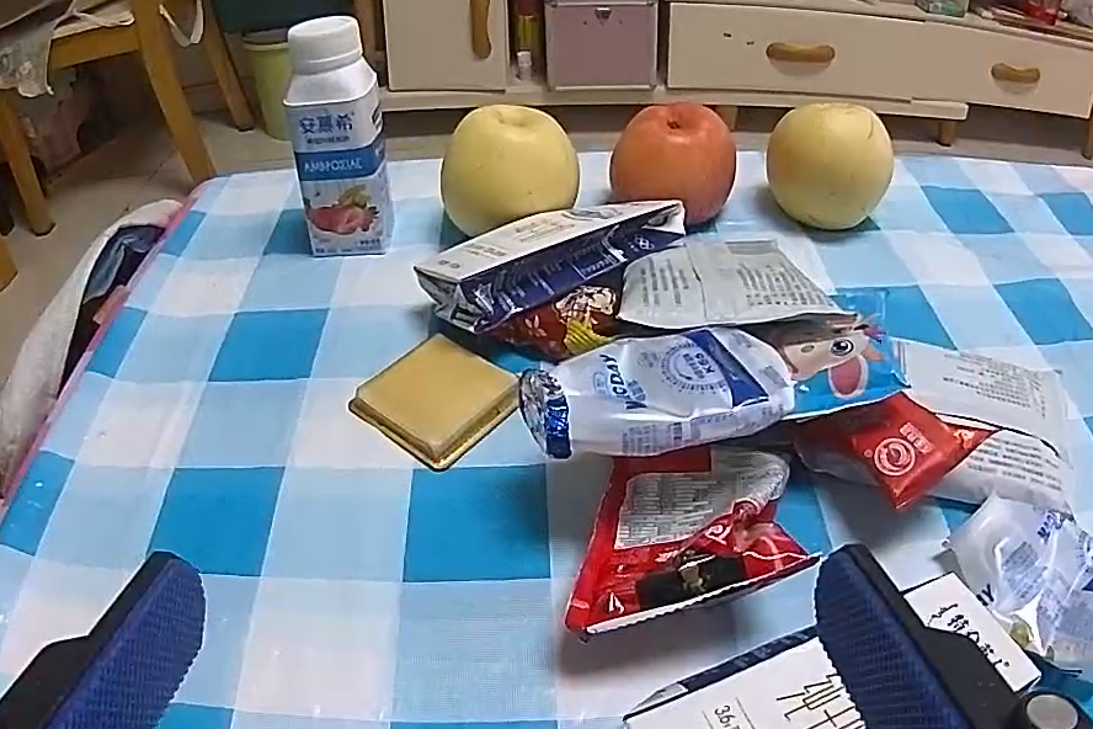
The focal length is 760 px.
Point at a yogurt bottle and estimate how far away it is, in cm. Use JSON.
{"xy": [335, 122], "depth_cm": 38.3}
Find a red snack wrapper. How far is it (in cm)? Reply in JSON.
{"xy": [910, 451], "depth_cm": 25.3}
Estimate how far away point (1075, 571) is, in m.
0.22
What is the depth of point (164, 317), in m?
0.40
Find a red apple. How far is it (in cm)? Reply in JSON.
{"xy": [677, 150], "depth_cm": 40.9}
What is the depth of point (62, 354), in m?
0.37
